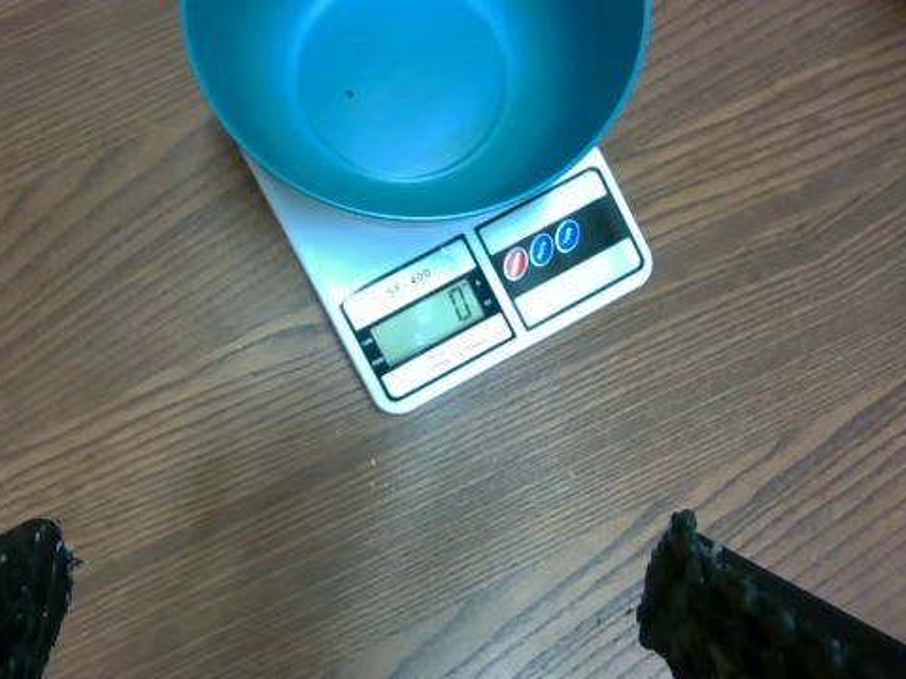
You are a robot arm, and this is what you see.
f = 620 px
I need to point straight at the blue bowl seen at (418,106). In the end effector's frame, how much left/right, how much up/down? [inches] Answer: right 0.9 in / up 1.8 in
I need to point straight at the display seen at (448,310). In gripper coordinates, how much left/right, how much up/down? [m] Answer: right 0.038 m / down 0.042 m
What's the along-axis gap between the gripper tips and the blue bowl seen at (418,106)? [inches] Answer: 8.8 in
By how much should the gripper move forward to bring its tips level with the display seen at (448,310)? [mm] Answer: 196 mm
